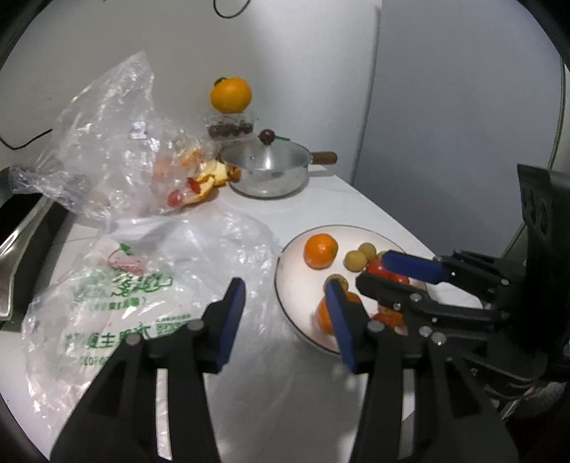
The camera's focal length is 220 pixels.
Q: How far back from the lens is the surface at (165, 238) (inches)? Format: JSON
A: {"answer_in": 9}
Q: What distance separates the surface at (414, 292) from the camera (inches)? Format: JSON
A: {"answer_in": 4}
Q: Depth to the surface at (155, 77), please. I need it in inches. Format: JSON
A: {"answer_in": 15}
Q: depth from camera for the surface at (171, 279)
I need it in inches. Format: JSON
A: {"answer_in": 9}
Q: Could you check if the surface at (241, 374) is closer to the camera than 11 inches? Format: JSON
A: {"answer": true}
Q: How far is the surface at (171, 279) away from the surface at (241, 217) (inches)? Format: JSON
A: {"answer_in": 5}
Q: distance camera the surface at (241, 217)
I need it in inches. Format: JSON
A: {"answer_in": 9}
